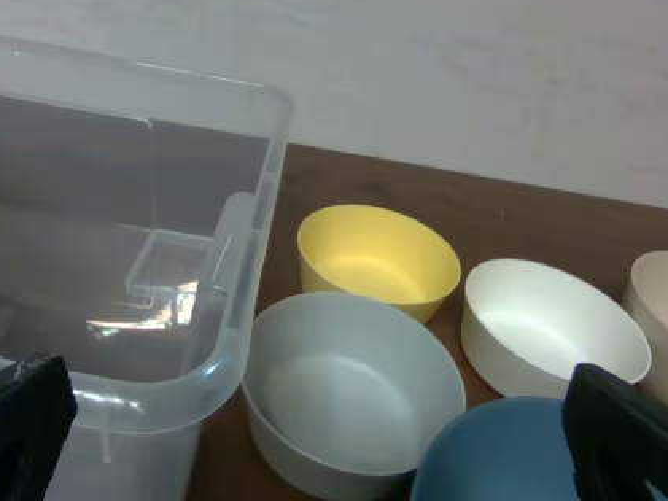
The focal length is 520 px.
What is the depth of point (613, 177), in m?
0.612
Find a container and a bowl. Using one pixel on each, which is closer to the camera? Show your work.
Container: at (543, 323), depth ≈ 38.5 cm
Bowl: at (355, 396), depth ≈ 30.3 cm
Depths: 30.3 < 38.5
Answer: bowl
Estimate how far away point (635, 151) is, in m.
0.596
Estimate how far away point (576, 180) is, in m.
0.614
